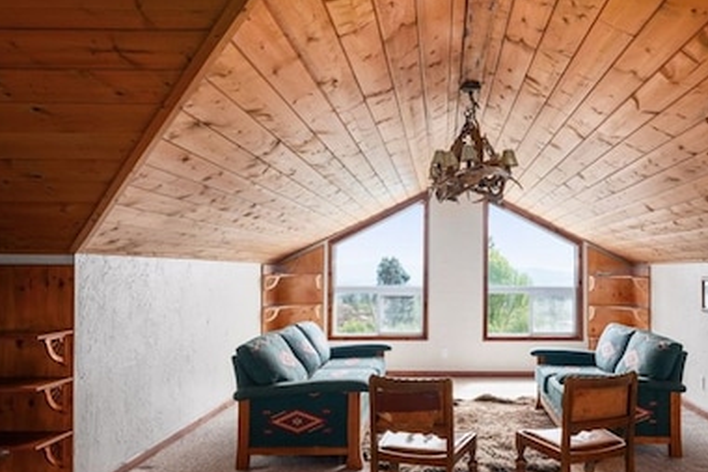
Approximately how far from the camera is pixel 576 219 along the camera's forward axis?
5.56 meters

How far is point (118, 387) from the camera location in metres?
3.73

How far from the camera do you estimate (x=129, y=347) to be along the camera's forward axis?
386 cm

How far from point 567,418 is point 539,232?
476 cm

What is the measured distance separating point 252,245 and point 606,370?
3537 mm

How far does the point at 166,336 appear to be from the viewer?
171 inches

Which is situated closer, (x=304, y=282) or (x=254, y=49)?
(x=254, y=49)

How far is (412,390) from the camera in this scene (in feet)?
8.08

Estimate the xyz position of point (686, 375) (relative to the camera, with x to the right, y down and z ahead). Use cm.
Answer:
(345, 145, 492)

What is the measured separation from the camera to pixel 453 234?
681cm

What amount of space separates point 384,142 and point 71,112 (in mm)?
2006

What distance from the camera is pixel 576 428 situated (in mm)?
2309

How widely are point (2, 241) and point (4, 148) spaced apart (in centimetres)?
93

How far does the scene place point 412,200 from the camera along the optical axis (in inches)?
272

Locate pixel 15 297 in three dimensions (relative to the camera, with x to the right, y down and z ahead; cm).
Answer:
(-188, 37, 341)

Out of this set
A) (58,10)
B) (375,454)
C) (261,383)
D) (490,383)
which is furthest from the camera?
(490,383)

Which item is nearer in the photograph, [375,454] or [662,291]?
[375,454]

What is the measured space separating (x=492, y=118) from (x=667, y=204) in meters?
1.46

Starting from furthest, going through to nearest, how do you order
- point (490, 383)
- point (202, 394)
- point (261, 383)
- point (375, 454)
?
point (490, 383)
point (202, 394)
point (261, 383)
point (375, 454)

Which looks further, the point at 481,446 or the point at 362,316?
the point at 362,316

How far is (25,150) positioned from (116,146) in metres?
0.40

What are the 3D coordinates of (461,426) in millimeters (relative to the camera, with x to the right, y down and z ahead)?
(935, 1646, 4403)

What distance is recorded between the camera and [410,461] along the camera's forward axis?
2.49 meters
